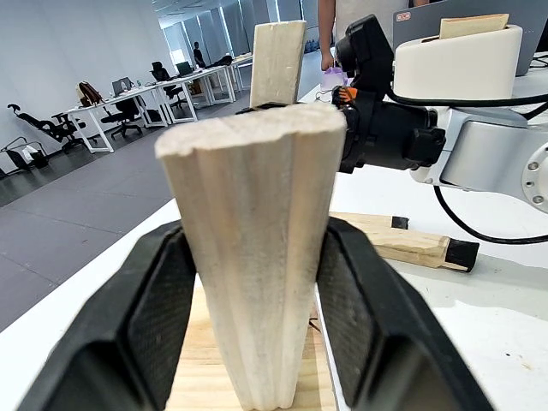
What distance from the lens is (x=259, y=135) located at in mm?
63

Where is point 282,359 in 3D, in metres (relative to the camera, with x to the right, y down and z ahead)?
(0.005, 0.066, 0.119)

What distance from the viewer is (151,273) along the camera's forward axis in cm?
6.5

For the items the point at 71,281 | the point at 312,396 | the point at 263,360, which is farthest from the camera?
the point at 71,281

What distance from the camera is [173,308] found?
73 millimetres

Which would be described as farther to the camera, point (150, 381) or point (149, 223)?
point (149, 223)

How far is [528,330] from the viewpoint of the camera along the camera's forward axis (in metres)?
0.206

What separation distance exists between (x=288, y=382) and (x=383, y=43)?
0.238 m

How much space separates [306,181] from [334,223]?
2.2 cm

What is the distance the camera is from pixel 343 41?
0.207 m

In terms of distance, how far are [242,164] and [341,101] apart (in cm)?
18.5

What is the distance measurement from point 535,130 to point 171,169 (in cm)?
24.9

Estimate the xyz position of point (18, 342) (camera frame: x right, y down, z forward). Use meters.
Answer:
(-0.303, 0.153, 0.304)

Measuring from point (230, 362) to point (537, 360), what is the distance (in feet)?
0.754

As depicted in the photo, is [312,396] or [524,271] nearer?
[312,396]

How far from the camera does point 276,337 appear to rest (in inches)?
4.14

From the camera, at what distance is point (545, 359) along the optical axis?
0.613ft

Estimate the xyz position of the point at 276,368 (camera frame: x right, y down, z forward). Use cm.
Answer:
(0.3, 7.3, 12.4)

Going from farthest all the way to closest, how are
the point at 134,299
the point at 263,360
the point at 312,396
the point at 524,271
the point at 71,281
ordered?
the point at 71,281 > the point at 524,271 > the point at 312,396 > the point at 263,360 > the point at 134,299

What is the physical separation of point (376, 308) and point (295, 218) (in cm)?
3.0

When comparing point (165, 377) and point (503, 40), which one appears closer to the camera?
point (165, 377)

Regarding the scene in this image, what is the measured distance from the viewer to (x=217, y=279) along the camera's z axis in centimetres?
8.3

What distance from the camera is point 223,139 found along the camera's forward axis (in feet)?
0.205
